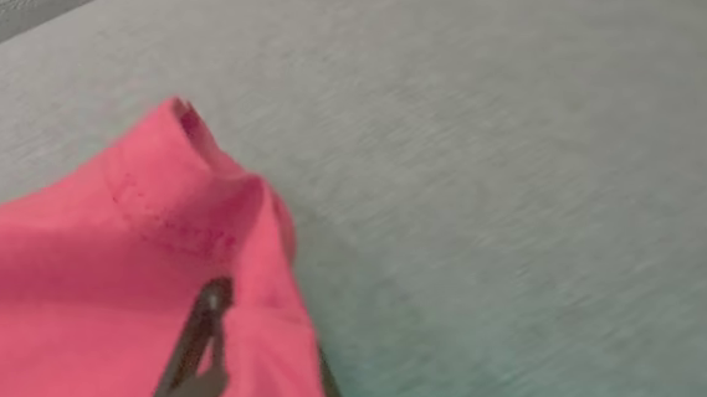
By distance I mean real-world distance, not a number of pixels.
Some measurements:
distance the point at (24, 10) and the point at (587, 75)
approx. 14.6 in
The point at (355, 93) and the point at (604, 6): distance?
approx. 3.9 in
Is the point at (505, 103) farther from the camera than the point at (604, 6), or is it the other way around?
the point at (604, 6)
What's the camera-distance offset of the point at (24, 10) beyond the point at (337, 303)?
approx. 10.0 in
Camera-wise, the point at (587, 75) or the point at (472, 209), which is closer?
the point at (472, 209)
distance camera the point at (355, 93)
approx. 8.4 in
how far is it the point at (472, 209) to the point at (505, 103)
approx. 1.9 in
